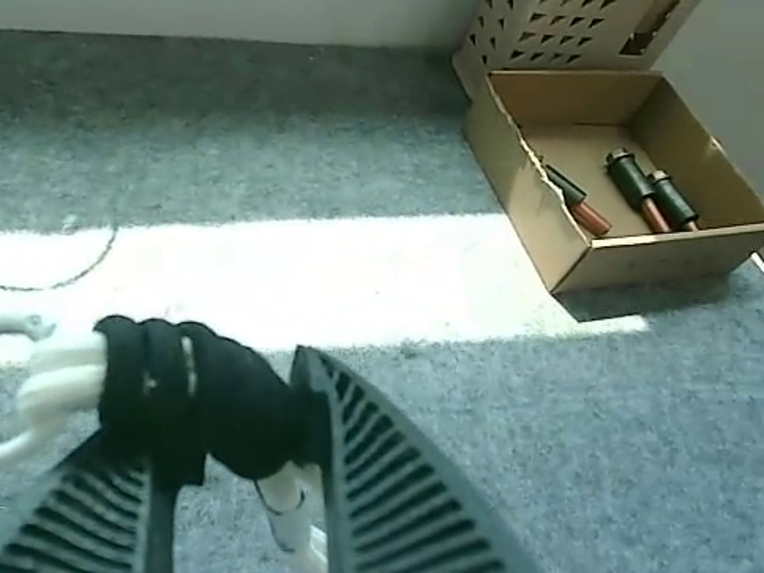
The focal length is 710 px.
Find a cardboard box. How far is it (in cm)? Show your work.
Position in the image: (532, 116)
Edges: (564, 71), (675, 279)
Span in the image = sqrt((675 - 564)^2 + (279 - 71)^2) = 236 px
True span: about 17.0 cm
Distance = focal length * true span / span in the image = 710 * 17.0 / 236 = 51.1 cm
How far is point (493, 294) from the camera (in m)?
0.419
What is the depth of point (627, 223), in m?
0.482
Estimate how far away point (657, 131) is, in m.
0.525
